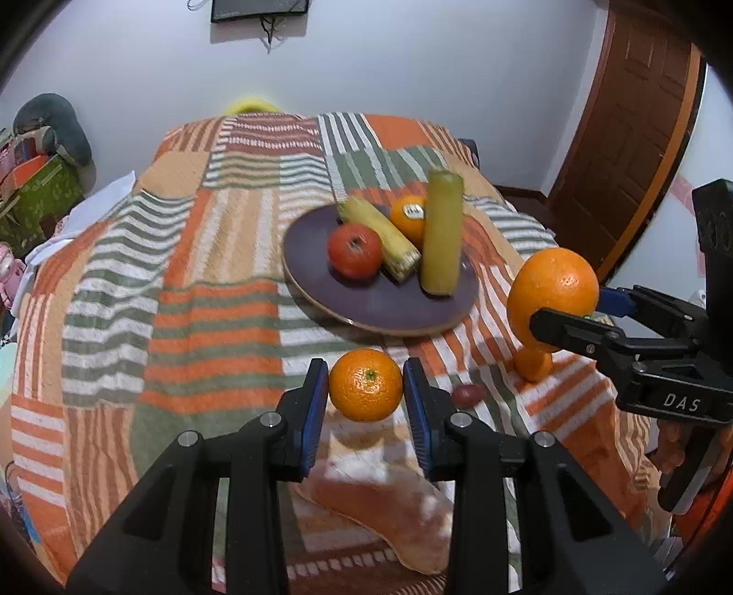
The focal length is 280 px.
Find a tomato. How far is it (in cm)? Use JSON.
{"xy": [355, 251], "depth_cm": 22.5}
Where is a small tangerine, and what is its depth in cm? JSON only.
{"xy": [365, 385], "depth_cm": 10.9}
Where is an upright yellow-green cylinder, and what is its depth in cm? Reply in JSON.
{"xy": [442, 234], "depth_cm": 23.6}
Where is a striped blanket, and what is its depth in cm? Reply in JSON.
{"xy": [183, 298], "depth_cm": 20.7}
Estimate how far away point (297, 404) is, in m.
0.088
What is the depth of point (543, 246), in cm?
36.1
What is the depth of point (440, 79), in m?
1.089
